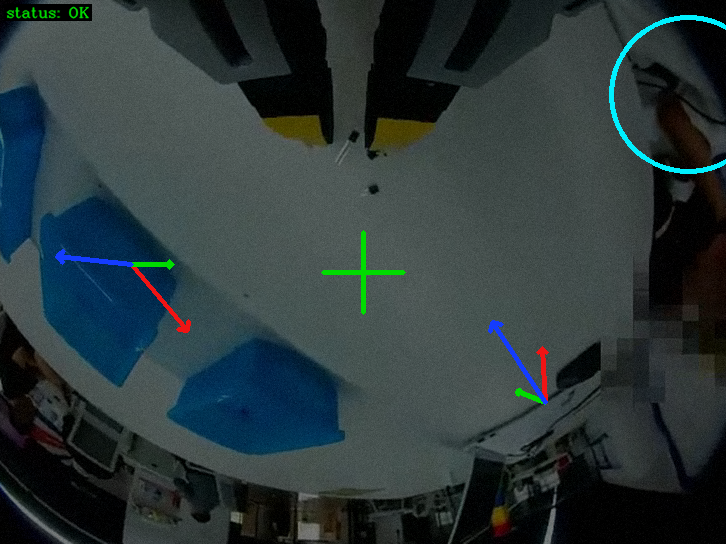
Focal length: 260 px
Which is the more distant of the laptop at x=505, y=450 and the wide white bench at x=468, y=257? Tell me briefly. The laptop.
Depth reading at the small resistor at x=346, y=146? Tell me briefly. Estimated at 125 millimeters.
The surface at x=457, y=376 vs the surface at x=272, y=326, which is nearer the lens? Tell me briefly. the surface at x=272, y=326
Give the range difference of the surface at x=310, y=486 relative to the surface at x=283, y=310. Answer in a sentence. The gap is 464 millimeters.
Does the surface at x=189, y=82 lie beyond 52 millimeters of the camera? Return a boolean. true
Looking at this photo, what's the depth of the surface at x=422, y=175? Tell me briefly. Around 137 millimeters.
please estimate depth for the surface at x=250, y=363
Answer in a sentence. I'd say 179 millimeters.
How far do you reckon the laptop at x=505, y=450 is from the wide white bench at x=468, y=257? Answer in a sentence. That's roughly 691 millimeters.
